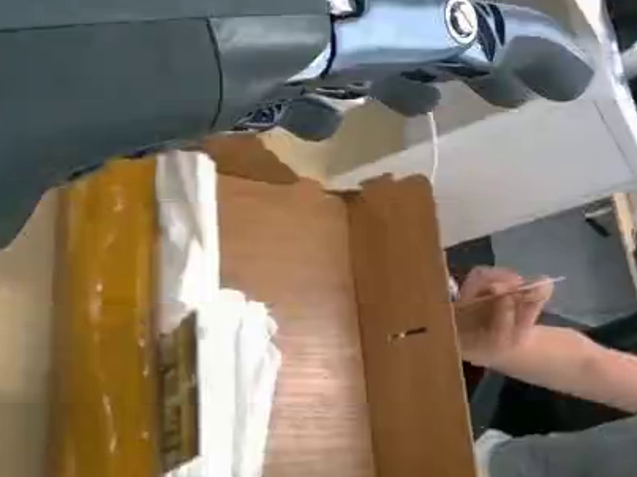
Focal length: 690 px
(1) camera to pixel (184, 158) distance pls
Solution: I'd estimate 327 millimeters.
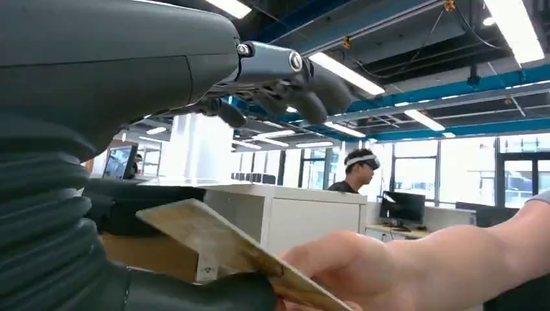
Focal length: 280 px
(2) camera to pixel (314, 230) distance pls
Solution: I'd estimate 409 millimeters.
